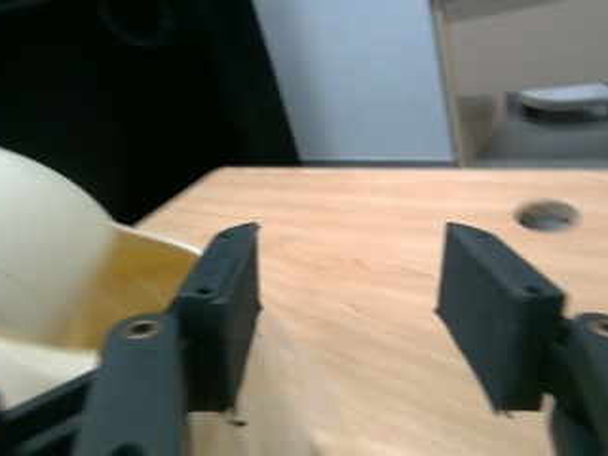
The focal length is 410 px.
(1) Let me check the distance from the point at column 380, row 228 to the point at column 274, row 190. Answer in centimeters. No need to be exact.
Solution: 21
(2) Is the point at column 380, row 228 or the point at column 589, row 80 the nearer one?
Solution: point at column 380, row 228
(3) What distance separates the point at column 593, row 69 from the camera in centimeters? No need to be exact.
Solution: 117
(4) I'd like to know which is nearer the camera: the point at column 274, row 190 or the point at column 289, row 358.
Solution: point at column 289, row 358
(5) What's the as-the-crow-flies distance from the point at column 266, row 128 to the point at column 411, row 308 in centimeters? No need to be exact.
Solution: 138
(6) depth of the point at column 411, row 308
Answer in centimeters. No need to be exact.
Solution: 32
